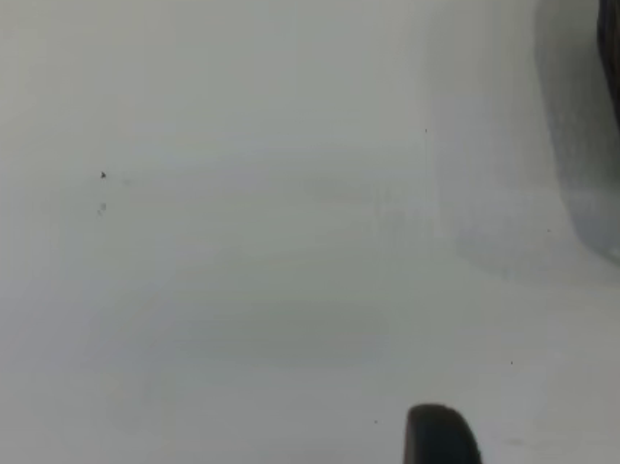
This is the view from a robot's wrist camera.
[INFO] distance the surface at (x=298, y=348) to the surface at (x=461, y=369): 8.2 centimetres
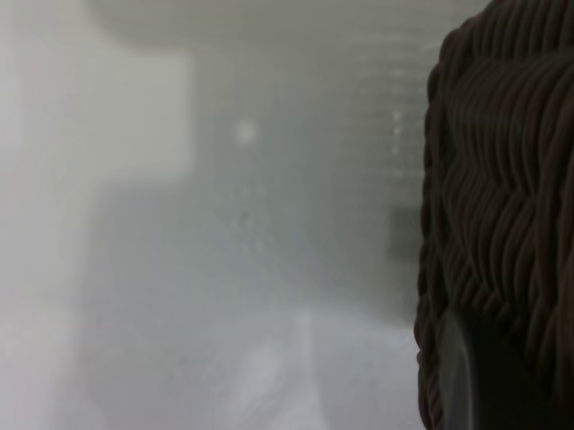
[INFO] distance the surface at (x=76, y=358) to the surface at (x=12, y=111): 9.4 centimetres
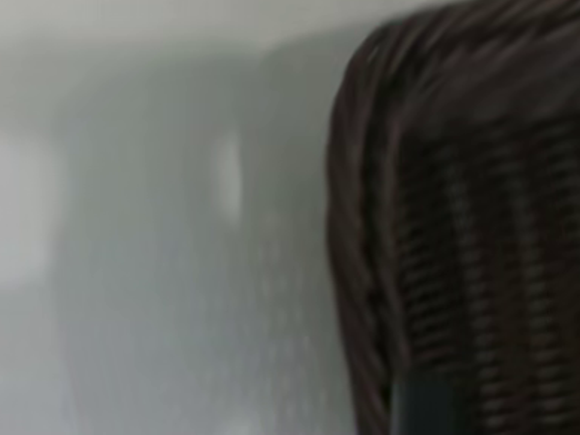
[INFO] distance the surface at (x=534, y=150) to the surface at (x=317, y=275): 8.7 centimetres
